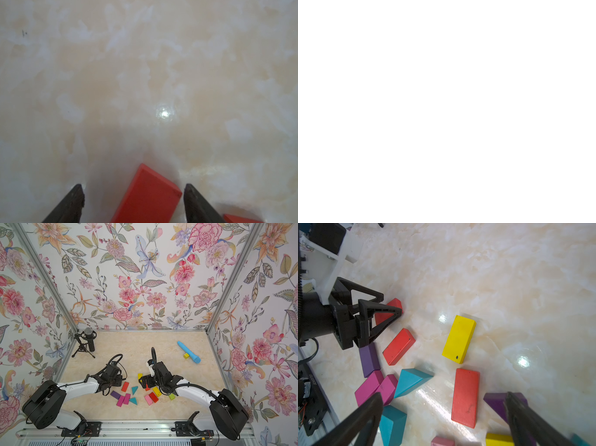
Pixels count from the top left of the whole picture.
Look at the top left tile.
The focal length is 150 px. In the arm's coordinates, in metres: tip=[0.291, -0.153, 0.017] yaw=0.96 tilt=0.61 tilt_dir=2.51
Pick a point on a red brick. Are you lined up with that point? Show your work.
Red brick: pixel (144, 208)
Spot straight below the gripper: (134, 192)
Offset right in the picture ≈ 0.005 m
Offset up in the picture ≈ -0.006 m
Picture right, in the arm's axes = (cos(yaw), sin(yaw)) = (cos(0.96), sin(0.96)) = (0.574, 0.819)
Picture up, in the arm's axes = (-sin(yaw), cos(yaw)) = (-0.819, 0.574)
Move = offset right · picture right + offset up · picture up = 0.005 · (0.574, 0.819) + (-0.006) · (-0.819, 0.574) = (0.008, 0.001) m
Goal = tip + move = (0.291, -0.153) + (0.008, 0.001) = (0.299, -0.152) m
Length of the move = √(0.008² + 0.001²) = 0.008 m
Lined up (within 0.02 m)? 0.008 < 0.02, so yes
